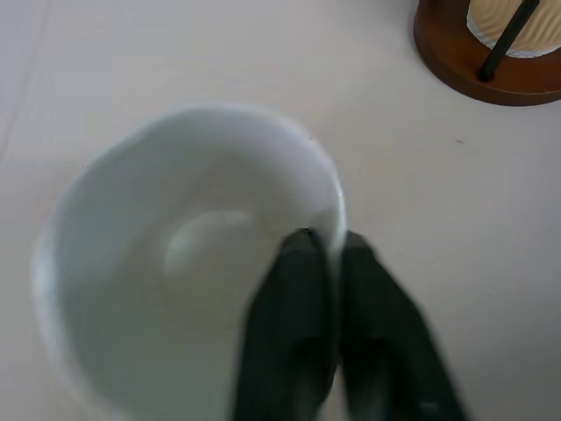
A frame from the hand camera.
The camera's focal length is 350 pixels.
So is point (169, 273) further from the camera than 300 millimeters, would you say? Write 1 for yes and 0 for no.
0

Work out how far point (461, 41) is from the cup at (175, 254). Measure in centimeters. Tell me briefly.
Between point (461, 41) and the cup at (175, 254), the distance is 20.2 centimeters.

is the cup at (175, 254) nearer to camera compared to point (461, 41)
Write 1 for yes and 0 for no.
1

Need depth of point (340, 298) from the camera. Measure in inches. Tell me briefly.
The distance from the camera to point (340, 298) is 2.9 inches.

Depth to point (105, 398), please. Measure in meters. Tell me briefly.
Point (105, 398) lies at roughly 0.071 meters from the camera.

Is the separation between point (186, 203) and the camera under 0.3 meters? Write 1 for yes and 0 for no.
1

